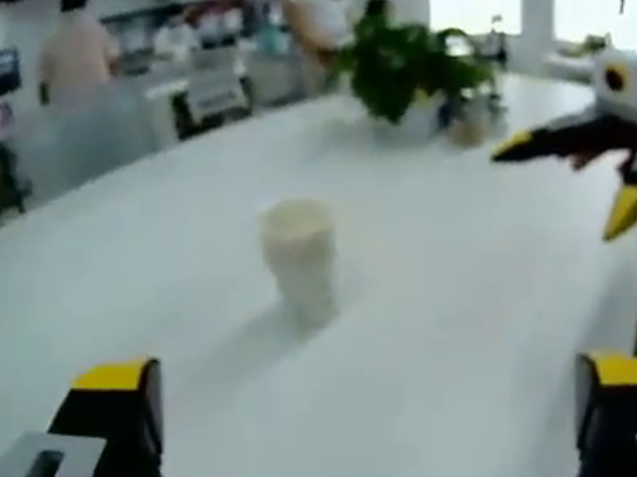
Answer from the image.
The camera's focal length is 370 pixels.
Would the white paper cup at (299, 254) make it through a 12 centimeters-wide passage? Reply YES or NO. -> YES
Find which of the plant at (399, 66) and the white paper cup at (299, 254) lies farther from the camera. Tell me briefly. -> That's the plant.
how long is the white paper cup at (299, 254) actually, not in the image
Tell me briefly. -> Looks like 13.2 centimeters.
